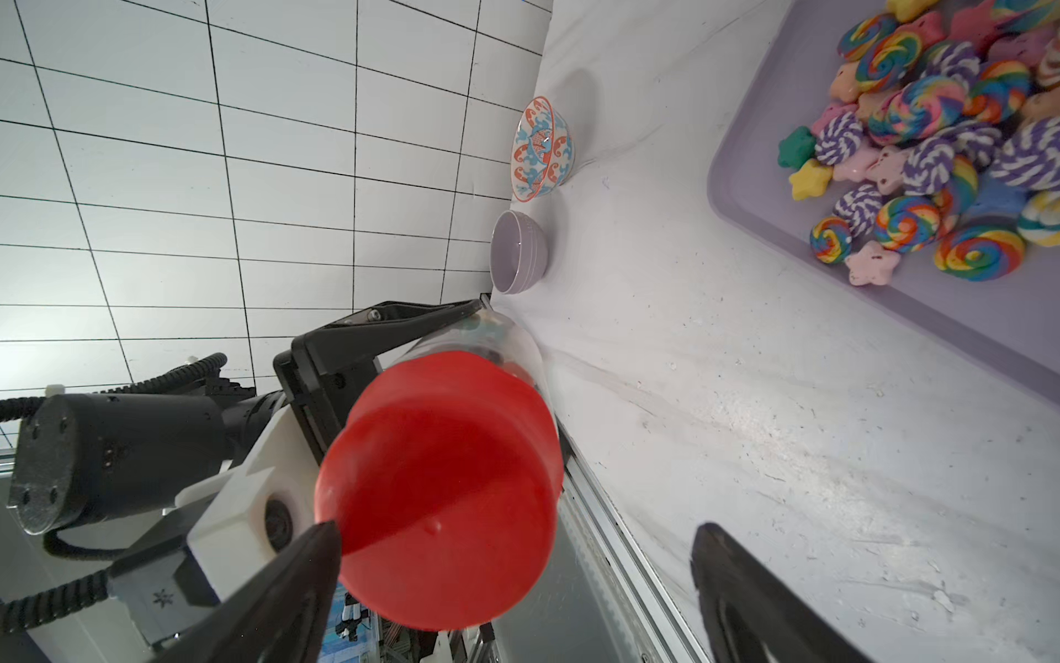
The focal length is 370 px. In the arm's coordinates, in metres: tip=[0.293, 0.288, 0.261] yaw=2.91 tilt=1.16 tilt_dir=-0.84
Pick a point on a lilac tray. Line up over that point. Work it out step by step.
Lilac tray: pixel (752, 201)
Going straight down, the gripper lands at: (517, 542)
Gap right in the picture ≈ -0.072 m, after correcting for the viewing angle (in raw pixels, the point is right of the landing spot)
Gap up in the picture ≈ 0.160 m
Picture right, in the arm's axes = (cos(yaw), sin(yaw)) = (cos(2.91), sin(2.91)) = (-0.973, 0.230)
Picture up, in the arm's axes = (-sin(yaw), cos(yaw)) = (-0.230, -0.973)
Move = gap right · picture right + gap up · picture up = -0.072 · (-0.973, 0.230) + 0.160 · (-0.230, -0.973) = (0.033, -0.172) m
New position = tip + move = (0.293, 0.288) + (0.033, -0.172) = (0.326, 0.116) m
Length of the move = √(0.033² + (-0.172)²) = 0.175 m
Lined up to begin with (within 0.02 m)? 0.175 ≥ 0.02, so no
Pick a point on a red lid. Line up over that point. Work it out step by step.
Red lid: pixel (439, 482)
Going straight down, the gripper lands at: (517, 542)
Gap right in the picture ≈ -0.002 m
Gap up in the picture ≈ 0.016 m
Picture right, in the arm's axes = (cos(yaw), sin(yaw)) = (cos(2.91), sin(2.91)) = (-0.973, 0.230)
Picture up, in the arm's axes = (-sin(yaw), cos(yaw)) = (-0.230, -0.973)
Move = gap right · picture right + gap up · picture up = -0.002 · (-0.973, 0.230) + 0.016 · (-0.230, -0.973) = (-0.002, -0.016) m
New position = tip + move = (0.293, 0.288) + (-0.002, -0.016) = (0.291, 0.272) m
Length of the move = √((-0.002)² + (-0.016)²) = 0.016 m
Lined up to begin with (within 0.02 m)? 0.016 < 0.02, so yes
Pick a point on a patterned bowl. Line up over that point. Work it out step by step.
Patterned bowl: pixel (554, 143)
Going straight down, the gripper lands at: (517, 542)
Gap right in the picture ≈ -0.276 m, after correcting for the viewing angle (in raw pixels, the point is right of the landing spot)
Gap up in the picture ≈ 0.294 m
Picture right, in the arm's axes = (cos(yaw), sin(yaw)) = (cos(2.91), sin(2.91)) = (-0.973, 0.230)
Picture up, in the arm's axes = (-sin(yaw), cos(yaw)) = (-0.230, -0.973)
Move = gap right · picture right + gap up · picture up = -0.276 · (-0.973, 0.230) + 0.294 · (-0.230, -0.973) = (0.201, -0.350) m
New position = tip + move = (0.293, 0.288) + (0.201, -0.350) = (0.494, -0.062) m
Length of the move = √(0.201² + (-0.350)²) = 0.404 m
Lined up to begin with (within 0.02 m)? 0.404 ≥ 0.02, so no
